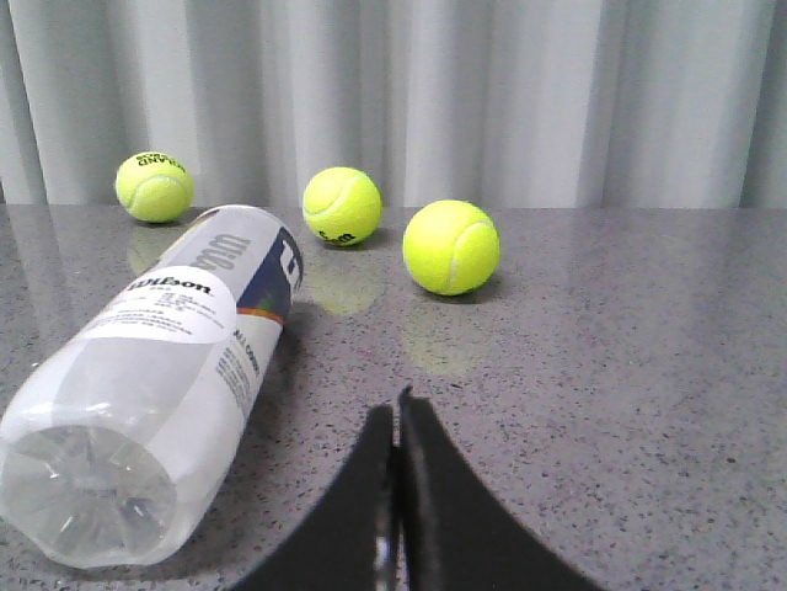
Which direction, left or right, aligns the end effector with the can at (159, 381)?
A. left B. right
A
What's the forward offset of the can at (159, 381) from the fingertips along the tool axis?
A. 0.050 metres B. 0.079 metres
B
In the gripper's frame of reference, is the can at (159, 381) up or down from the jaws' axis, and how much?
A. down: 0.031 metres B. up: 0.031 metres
A
